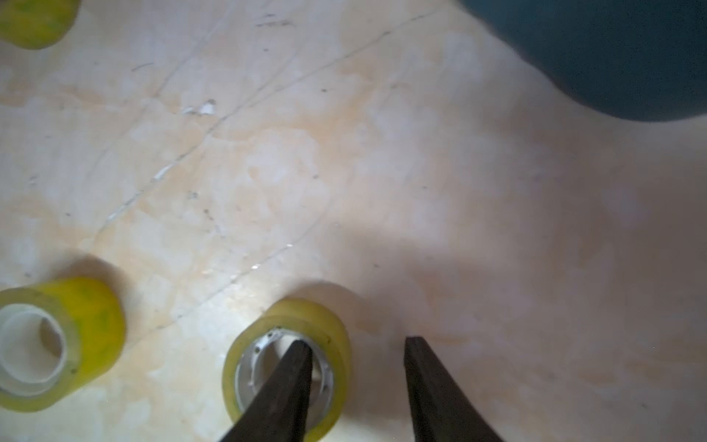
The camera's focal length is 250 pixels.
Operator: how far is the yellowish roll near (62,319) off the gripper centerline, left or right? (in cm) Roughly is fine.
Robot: left: 11cm
